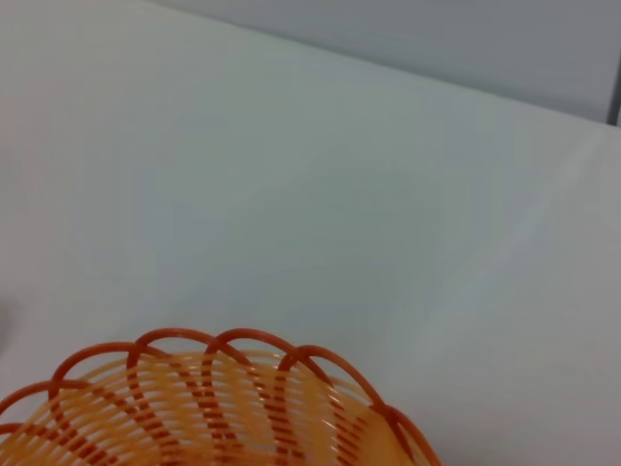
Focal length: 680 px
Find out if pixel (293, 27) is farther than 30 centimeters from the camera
Yes.
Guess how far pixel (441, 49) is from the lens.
42.0 centimeters.
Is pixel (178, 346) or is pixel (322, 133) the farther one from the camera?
Pixel (322, 133).
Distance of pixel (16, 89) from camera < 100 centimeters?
Yes.
